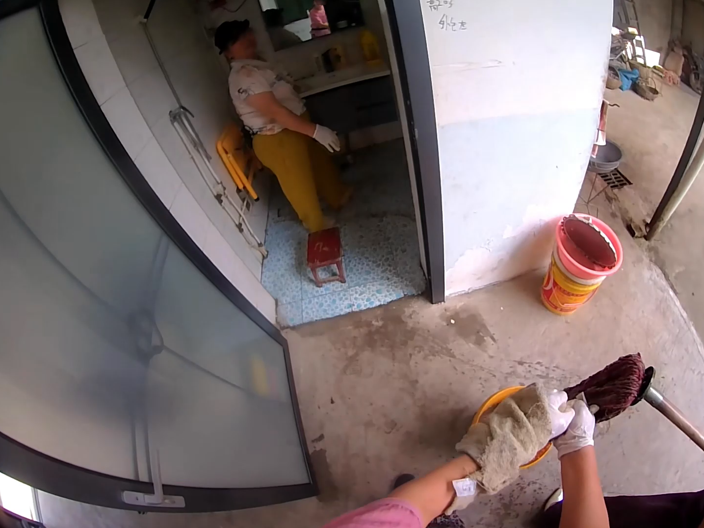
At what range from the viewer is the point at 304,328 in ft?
5.521

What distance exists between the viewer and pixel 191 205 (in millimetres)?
1115

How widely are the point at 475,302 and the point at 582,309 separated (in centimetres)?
65.6

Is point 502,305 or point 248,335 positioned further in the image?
point 502,305

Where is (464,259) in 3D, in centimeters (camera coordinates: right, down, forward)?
(51.2, -1.9, 131.5)

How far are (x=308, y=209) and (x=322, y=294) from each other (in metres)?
0.529

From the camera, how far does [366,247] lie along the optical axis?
1.905 meters

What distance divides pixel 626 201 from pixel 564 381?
1734 mm

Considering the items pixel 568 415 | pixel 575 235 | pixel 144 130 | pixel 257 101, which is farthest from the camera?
pixel 257 101

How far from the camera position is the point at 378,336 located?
1.554m

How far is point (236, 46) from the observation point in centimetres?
117.0

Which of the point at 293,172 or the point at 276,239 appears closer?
the point at 293,172

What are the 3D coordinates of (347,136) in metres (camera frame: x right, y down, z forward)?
(-0.049, -1.038, 2.323)

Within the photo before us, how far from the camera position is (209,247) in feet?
3.923

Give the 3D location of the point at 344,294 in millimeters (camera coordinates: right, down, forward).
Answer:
(-46, 173, 1731)

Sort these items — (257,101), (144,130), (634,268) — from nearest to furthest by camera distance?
(144,130) → (257,101) → (634,268)

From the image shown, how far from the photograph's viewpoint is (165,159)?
3.113 ft

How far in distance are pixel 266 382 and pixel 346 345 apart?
1.618 ft

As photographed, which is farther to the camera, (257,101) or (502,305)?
(502,305)

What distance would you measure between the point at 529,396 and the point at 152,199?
1085 mm

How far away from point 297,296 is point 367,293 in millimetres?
431

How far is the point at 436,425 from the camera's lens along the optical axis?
3.813ft

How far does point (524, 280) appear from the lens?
59.00 inches
